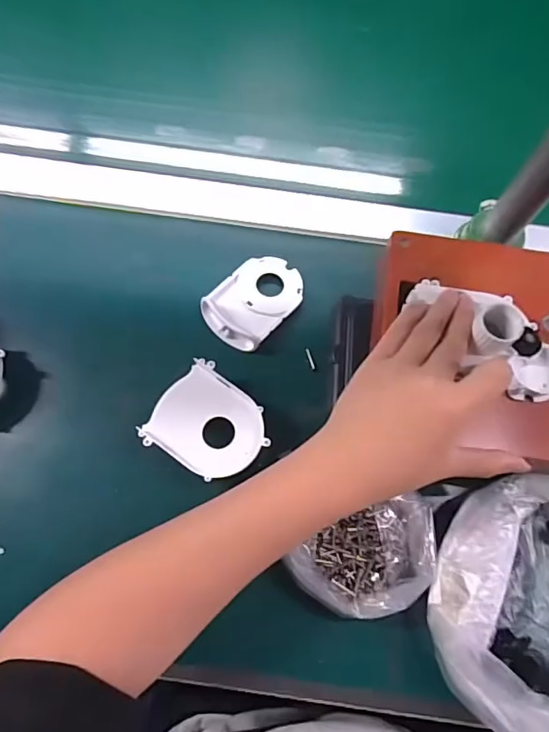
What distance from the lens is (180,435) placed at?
34.5cm

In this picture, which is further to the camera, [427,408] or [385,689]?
[385,689]

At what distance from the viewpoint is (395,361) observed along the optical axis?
29.0 cm

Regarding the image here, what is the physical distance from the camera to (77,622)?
10.66 inches

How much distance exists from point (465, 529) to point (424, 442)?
90 mm

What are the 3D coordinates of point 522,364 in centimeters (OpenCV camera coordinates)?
(16.2, -0.1, 31.7)

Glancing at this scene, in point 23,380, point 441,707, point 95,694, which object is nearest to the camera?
point 95,694

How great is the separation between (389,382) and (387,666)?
195mm

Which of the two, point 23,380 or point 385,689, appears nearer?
point 385,689

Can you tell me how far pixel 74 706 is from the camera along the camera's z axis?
0.252 meters

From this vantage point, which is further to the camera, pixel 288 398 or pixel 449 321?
pixel 288 398

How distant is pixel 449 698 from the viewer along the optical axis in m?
0.312

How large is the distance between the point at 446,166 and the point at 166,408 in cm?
33.4

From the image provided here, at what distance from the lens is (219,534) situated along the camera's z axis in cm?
29.4

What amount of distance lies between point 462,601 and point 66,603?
241mm

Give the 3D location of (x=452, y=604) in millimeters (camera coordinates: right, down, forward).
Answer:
(113, 150, 305)

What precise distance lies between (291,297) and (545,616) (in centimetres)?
29.4

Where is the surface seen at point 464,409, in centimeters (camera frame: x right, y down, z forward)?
(10.7, 2.5, 27.2)

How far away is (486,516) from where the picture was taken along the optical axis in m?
0.323

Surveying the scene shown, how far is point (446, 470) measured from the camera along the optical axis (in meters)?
0.279

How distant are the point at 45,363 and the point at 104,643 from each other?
0.210 meters

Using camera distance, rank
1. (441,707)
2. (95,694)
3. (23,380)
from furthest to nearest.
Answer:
(23,380) → (441,707) → (95,694)

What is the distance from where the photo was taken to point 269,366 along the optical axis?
386mm
